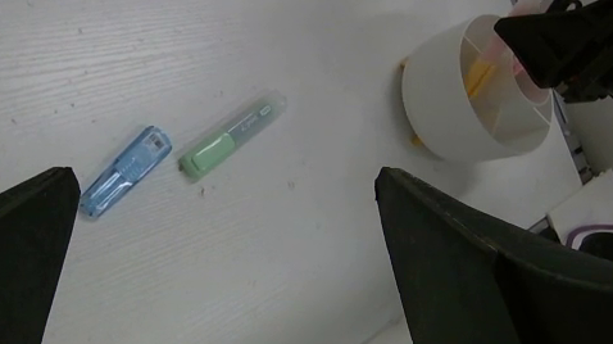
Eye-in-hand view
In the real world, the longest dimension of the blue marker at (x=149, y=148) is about eight centimetres.
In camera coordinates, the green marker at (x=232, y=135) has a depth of forty-four centimetres.
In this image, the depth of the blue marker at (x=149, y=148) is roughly thirty-nine centimetres.
